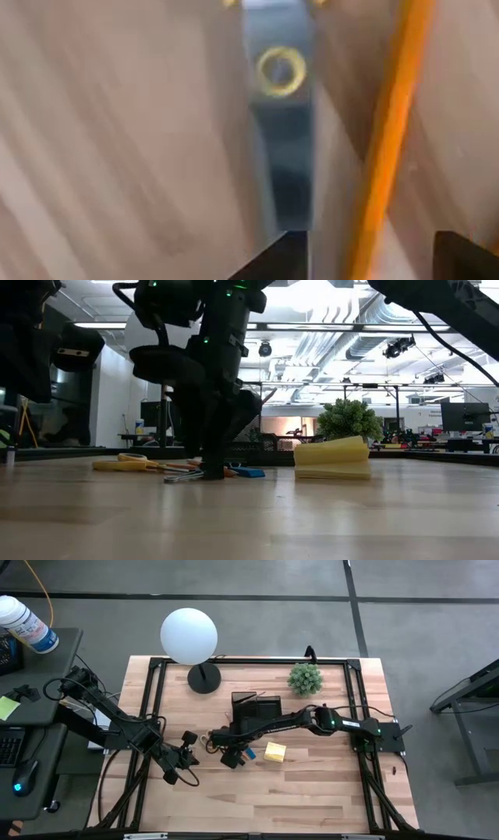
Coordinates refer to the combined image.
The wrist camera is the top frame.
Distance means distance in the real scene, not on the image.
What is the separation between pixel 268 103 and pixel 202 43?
2.2 cm

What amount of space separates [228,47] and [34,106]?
0.168 ft

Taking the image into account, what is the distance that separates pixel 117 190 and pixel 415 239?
7.4 centimetres

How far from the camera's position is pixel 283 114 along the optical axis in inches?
4.57

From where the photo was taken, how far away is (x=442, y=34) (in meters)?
0.109

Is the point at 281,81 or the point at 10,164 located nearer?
the point at 281,81

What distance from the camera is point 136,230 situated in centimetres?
13.2

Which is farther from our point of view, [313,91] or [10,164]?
[10,164]

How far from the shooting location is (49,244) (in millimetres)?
137

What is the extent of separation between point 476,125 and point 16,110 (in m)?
0.112

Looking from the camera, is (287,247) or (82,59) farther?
(82,59)

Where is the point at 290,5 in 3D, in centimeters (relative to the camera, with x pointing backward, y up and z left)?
(-11.0, 2.9, -0.9)

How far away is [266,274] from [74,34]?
0.081 metres

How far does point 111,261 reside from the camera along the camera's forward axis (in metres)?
0.134

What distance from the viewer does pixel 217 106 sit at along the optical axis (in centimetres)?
12.4

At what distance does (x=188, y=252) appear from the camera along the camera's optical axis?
0.129 m

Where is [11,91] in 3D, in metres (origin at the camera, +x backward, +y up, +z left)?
(-0.135, 0.012, 0.058)

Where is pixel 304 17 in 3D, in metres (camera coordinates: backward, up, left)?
(-0.110, 0.026, -0.012)

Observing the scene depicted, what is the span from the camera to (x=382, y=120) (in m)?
0.110

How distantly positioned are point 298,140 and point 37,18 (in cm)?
7.0

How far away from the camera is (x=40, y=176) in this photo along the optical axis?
136mm
